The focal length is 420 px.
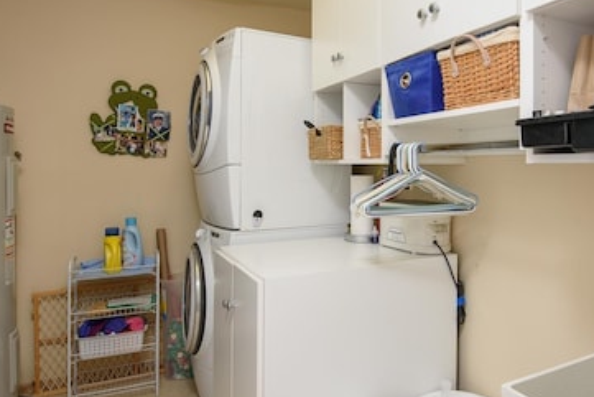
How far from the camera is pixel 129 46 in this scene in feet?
10.4

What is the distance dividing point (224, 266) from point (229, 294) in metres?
0.16

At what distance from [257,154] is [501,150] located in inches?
50.7

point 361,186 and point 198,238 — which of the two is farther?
point 198,238

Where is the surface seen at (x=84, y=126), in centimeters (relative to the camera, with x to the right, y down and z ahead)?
(-147, -53, 312)

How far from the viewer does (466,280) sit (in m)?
1.78

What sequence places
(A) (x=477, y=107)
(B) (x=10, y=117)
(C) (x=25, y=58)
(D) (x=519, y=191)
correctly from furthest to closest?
(C) (x=25, y=58)
(B) (x=10, y=117)
(D) (x=519, y=191)
(A) (x=477, y=107)

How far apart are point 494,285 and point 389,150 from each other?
706 mm

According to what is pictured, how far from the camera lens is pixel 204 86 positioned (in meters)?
2.45

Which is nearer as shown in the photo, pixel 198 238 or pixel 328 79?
pixel 328 79

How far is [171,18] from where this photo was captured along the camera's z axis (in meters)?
3.24

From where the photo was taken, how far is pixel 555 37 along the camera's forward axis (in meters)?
0.98

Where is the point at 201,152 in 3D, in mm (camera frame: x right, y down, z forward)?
(-539, -279, 2519)

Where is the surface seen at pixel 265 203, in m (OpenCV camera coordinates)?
(-0.15, 0.02, 2.27)

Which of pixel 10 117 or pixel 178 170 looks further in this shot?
pixel 178 170

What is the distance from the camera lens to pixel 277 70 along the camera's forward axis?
2.26m

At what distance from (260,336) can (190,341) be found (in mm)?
1231

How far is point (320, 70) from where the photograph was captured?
2.10m

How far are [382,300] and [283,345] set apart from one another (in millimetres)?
415

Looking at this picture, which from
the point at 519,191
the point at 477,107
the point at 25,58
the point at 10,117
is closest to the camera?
the point at 477,107

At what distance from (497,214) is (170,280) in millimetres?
2449

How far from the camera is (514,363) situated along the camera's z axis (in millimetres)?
1557

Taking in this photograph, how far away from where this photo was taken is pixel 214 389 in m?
2.21
